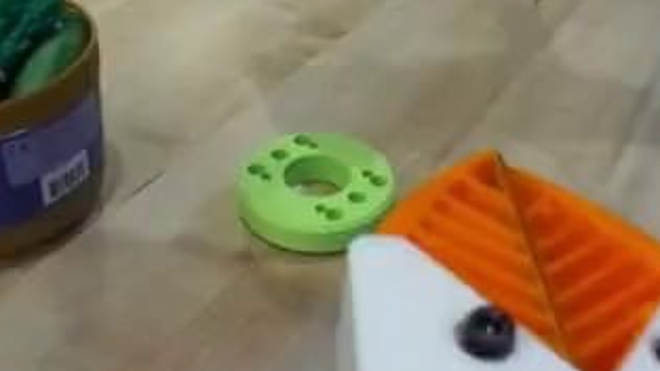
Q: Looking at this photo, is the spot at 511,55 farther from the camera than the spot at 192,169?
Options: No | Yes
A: Yes
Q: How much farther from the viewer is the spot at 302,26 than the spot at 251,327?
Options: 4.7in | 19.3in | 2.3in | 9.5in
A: 9.5in
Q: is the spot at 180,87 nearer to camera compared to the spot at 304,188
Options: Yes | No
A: No
